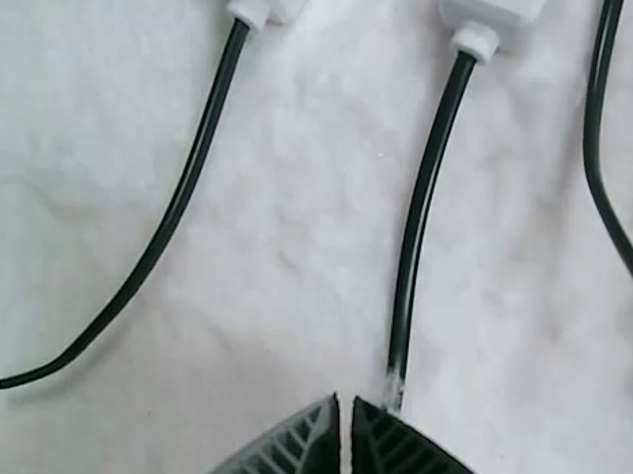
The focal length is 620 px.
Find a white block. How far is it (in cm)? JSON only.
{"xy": [492, 4], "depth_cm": 13.9}
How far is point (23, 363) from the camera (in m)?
0.17
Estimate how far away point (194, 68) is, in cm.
16.8
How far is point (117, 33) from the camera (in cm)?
17.2
